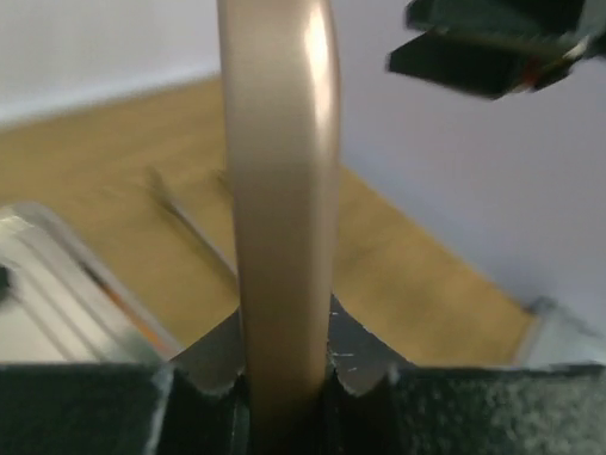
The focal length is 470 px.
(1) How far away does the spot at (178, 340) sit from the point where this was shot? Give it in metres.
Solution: Roughly 0.499 metres from the viewpoint.
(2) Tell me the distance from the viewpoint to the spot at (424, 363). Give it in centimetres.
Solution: Looks like 59.3 centimetres.
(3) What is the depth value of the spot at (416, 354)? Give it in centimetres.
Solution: The spot at (416, 354) sits about 60.0 centimetres away.
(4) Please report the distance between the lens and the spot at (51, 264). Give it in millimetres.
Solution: About 508 millimetres.
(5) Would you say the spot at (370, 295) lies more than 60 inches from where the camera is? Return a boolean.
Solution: False
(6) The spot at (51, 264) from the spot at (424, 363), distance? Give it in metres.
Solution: Somewhere around 0.460 metres.
